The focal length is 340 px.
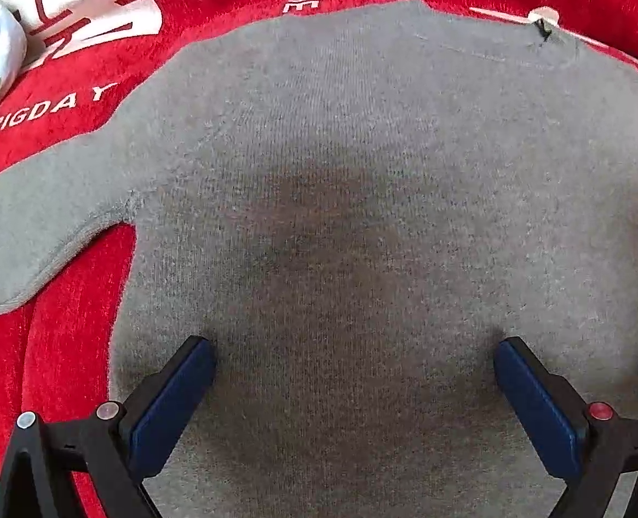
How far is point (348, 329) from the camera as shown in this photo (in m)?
0.114

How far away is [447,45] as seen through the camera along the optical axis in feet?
0.596

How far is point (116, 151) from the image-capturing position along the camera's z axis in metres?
0.171

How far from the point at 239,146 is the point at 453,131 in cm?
10.3

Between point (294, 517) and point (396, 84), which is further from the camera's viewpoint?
point (396, 84)

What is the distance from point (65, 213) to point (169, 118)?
0.085 m

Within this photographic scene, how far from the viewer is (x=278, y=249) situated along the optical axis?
0.127 m

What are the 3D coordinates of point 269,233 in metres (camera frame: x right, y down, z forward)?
(-0.019, -0.010, 0.129)

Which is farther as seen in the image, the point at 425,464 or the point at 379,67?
the point at 379,67

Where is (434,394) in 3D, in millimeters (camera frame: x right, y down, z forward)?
(38, 46, 103)

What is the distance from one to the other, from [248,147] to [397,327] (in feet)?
0.338

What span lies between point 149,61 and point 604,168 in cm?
39.1

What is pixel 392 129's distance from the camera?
148mm

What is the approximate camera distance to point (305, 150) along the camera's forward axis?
0.479ft

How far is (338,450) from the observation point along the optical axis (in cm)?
9.9

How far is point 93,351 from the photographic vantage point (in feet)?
0.427

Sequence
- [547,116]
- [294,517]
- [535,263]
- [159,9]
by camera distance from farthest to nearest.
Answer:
1. [159,9]
2. [547,116]
3. [535,263]
4. [294,517]

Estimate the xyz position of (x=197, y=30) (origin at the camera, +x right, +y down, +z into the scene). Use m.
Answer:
(-0.132, -0.230, 0.273)

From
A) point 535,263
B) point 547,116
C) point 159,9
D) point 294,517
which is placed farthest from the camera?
point 159,9

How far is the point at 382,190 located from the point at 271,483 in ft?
0.392

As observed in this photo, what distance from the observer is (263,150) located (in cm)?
14.8

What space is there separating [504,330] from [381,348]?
0.150 ft
